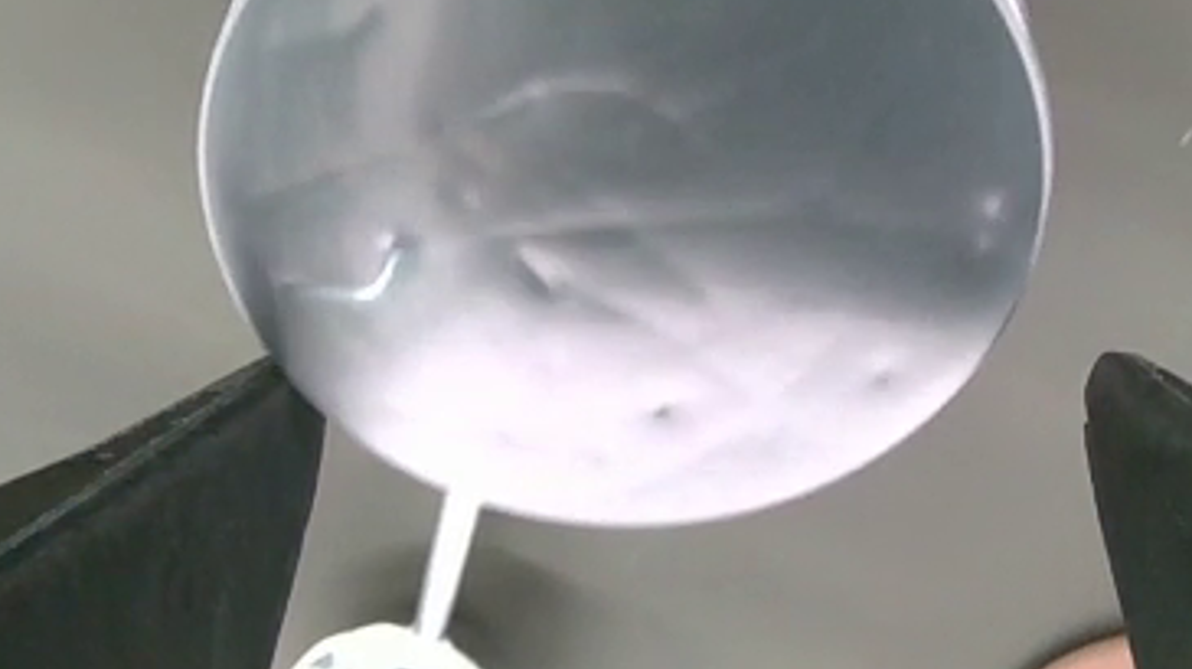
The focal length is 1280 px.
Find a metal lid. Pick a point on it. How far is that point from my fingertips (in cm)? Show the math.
Where the fingertips would meet: at (699, 393), depth ≈ 14.9 cm
Metal lid: at (625, 128), depth ≈ 11.8 cm
Forward = object depth - fingertip depth = 11.8 - 14.9 = -3.1 cm
Right of the fingertips ≈ -0.6 cm
Down from the fingertips ≈ -2.9 cm
Distance = sqrt(forward^2 + right^2 + down^2) = sqrt((-3.1)^2 + (-0.6)^2 + (-2.9)^2) = 4.3 cm
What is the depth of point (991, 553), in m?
0.294
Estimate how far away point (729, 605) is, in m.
0.300
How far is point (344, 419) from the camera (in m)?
0.135
